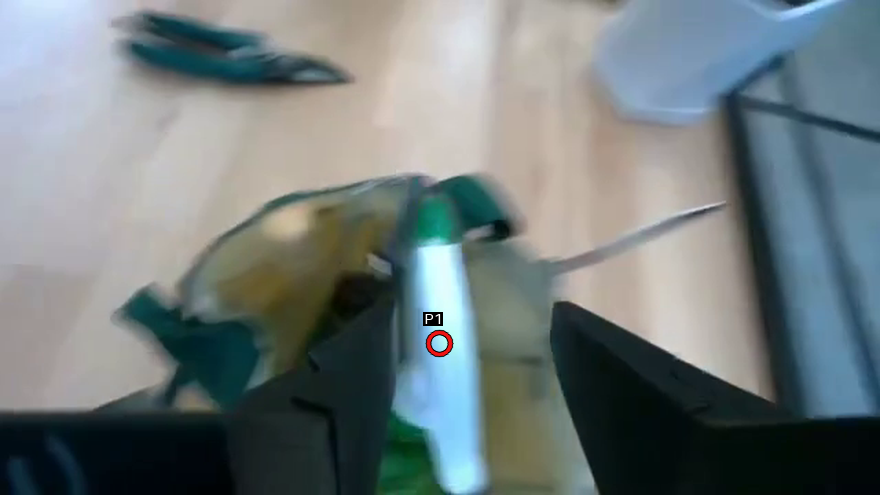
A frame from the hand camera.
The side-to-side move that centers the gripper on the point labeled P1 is one centimetre left.
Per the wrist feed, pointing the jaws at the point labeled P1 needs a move down.
